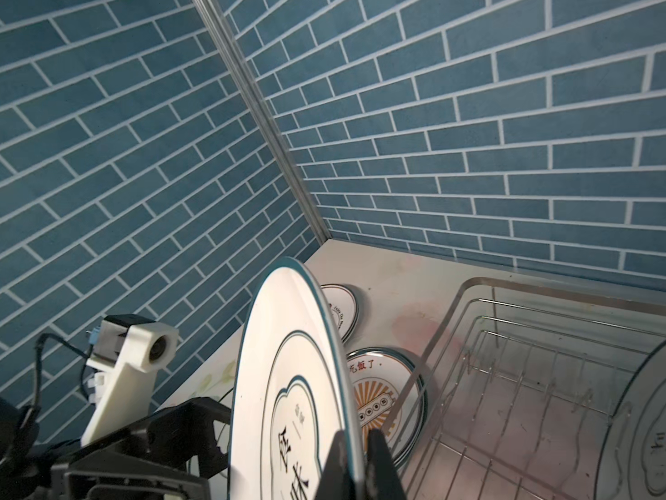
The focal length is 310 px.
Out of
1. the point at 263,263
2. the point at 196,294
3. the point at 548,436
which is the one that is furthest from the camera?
the point at 263,263

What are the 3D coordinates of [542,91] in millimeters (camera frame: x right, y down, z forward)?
(270, -189, 386)

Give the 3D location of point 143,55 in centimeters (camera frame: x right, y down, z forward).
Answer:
(-36.8, -35.5, 65.8)

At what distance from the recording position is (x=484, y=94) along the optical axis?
0.437 meters

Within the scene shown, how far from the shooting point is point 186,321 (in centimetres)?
75.6

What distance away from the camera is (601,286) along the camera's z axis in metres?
0.456

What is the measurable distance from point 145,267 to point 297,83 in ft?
1.620

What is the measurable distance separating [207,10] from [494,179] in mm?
678

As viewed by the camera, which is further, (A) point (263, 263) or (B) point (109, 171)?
(A) point (263, 263)

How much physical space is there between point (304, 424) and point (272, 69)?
73.8 centimetres

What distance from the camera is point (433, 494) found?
341mm

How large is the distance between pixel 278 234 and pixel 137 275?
35.0cm

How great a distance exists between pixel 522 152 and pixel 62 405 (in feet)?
3.038

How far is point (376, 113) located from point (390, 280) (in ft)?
1.046

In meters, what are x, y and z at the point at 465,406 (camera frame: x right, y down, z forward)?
(0.185, 0.203, 0.402)

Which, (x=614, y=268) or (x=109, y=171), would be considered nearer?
(x=614, y=268)

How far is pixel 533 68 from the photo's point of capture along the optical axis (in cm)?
38.1

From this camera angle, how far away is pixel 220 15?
71.8 cm

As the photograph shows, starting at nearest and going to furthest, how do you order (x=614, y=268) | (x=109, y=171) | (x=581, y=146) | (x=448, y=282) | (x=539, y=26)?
1. (x=539, y=26)
2. (x=581, y=146)
3. (x=614, y=268)
4. (x=448, y=282)
5. (x=109, y=171)

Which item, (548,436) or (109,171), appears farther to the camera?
(109,171)

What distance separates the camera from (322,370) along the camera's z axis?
121mm

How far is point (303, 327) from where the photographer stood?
14.2 centimetres

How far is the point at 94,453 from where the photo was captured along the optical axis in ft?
0.665
